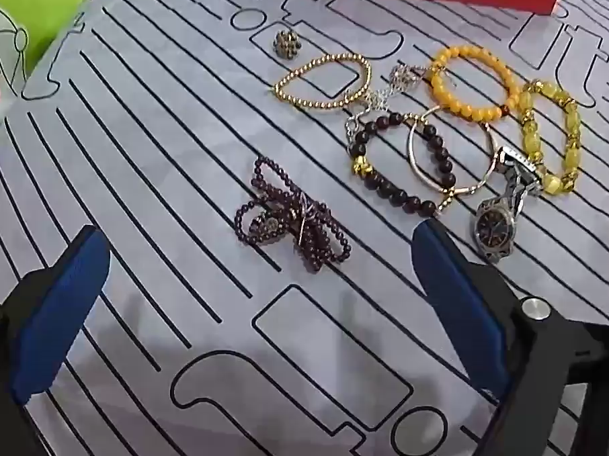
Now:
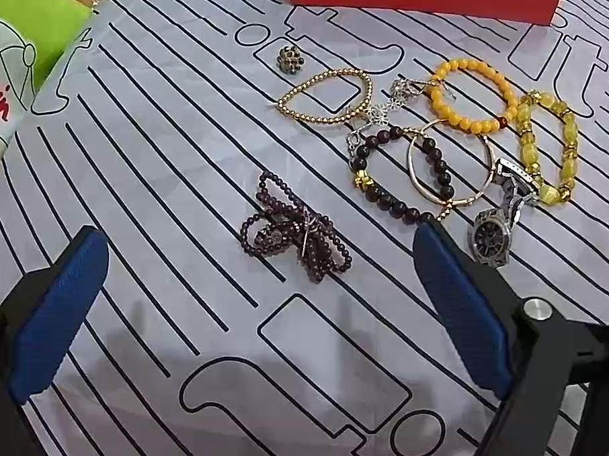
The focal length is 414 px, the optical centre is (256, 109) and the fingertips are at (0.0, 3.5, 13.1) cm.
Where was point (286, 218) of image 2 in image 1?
[282, 206]
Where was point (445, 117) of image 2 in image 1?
[446, 104]
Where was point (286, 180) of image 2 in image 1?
[282, 165]
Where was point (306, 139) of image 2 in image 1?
[303, 124]
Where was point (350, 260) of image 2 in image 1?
[349, 250]
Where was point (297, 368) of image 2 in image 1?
[293, 362]
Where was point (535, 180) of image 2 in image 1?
[538, 170]
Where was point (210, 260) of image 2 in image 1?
[202, 249]
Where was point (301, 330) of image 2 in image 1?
[298, 322]
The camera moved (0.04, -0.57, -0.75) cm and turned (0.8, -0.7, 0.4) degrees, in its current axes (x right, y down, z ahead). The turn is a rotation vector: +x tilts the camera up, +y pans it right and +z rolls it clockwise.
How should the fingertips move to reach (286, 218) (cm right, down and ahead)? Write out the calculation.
In image 1: (282, 206)
Lens distortion: small
With the camera's turn undone = (282, 206) rotated by (-0.8, 0.7, -0.4) degrees = (288, 212)
Disparity in y = 212 − 218 = -6 px, too small to triangulate
Depth by eye ≈ 21.3 cm
Right of the camera ≈ 1.6 cm
Down from the camera ≈ 5.8 cm
Offset = (right, down, depth) − fingertips = (1.6, 5.8, 21.3) − (0.0, 3.5, 13.1) = (1.6, 2.3, 8.2) cm
Between the fingers? no
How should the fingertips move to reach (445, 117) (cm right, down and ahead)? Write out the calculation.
In image 1: (446, 104)
Lens distortion: too large to triangulate
Depth by eye ≈ 23.7 cm
Right of the camera ≈ 11.6 cm
Down from the camera ≈ 0.5 cm
Offset = (right, down, depth) − fingertips = (11.6, 0.5, 23.7) − (0.0, 3.5, 13.1) = (11.6, -3.0, 10.6) cm
Between the fingers? no
